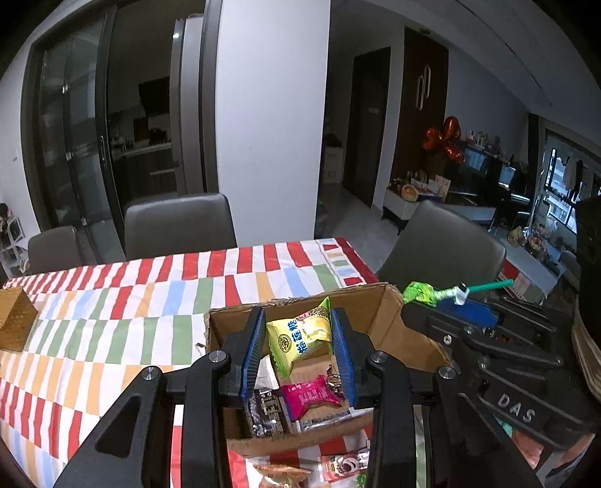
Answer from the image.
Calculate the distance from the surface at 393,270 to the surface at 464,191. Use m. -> 2.65 m
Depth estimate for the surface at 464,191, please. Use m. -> 2.43 m
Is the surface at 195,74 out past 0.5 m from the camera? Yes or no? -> Yes
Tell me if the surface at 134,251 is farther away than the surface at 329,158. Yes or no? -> No
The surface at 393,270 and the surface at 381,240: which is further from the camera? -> The surface at 381,240
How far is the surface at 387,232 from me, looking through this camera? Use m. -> 2.31 m
